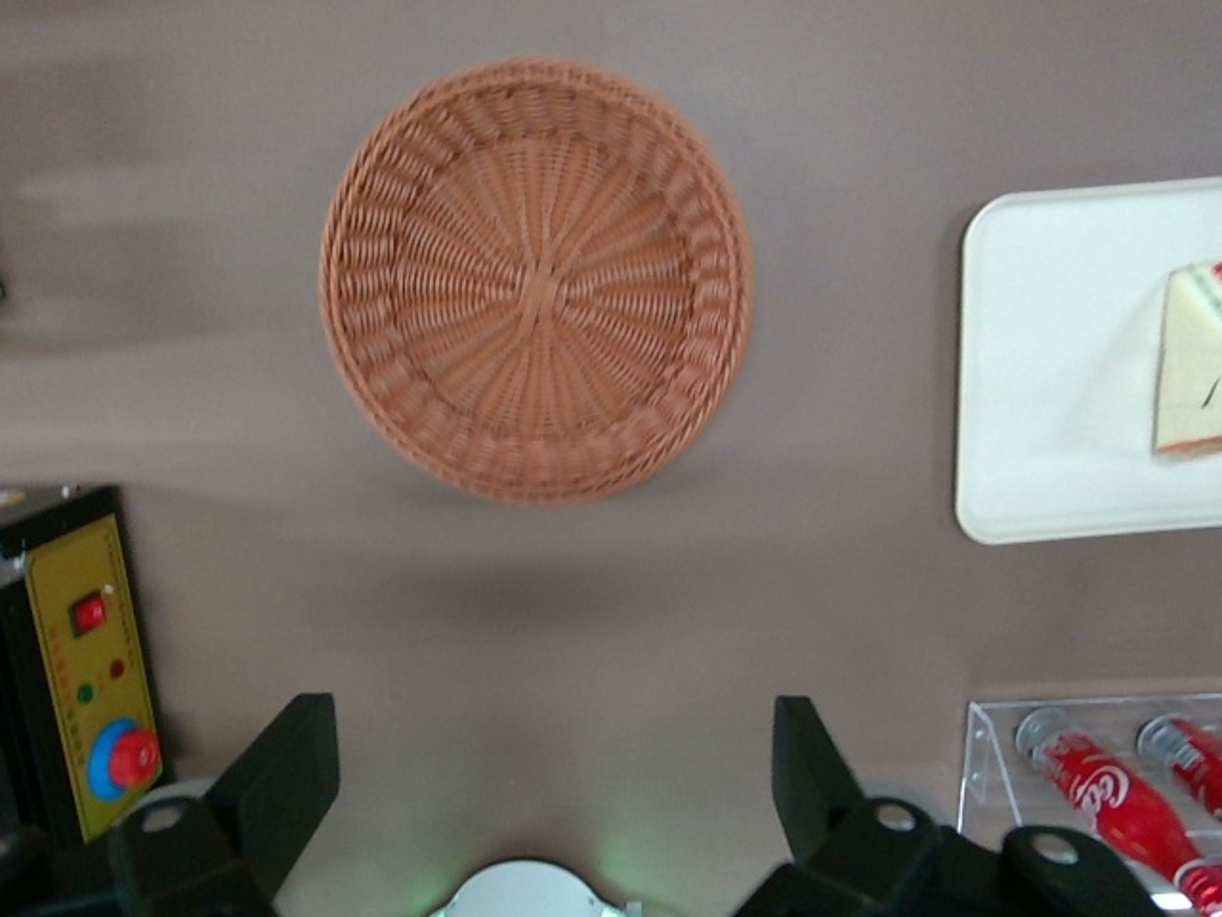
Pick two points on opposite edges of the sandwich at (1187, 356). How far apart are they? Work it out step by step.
Actual span ≈ 14.8 cm
Endpoints: (1187, 266), (1187, 457)
Span in pixels = 457 − 266 = 191 px
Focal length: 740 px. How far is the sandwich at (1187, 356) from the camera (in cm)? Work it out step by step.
Depth = focal length × actual span / span in pixels = 740 × 14.8 / 191 = 57.3 cm
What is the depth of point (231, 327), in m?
0.554
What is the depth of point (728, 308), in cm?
50.7
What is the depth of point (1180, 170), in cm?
53.6
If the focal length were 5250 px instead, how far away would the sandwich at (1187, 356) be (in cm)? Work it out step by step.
Depth = focal length × actual span / span in pixels = 5250 × 14.8 / 191 = 406.8 cm
